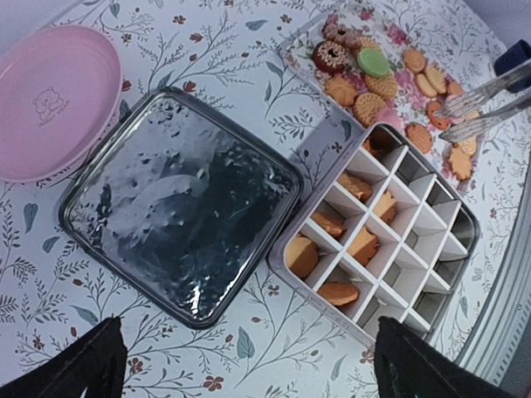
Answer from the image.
1. Should the gripper move to the right or to the left in order to line up with the green cookie? Format: JSON
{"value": "right"}
2. Which side should the gripper move toward to increase its distance from the lid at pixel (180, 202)? Format: JSON
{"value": "right"}
3. Down or up in the picture: which way must the lid go to end up at the green cookie? Format: JSON
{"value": "up"}
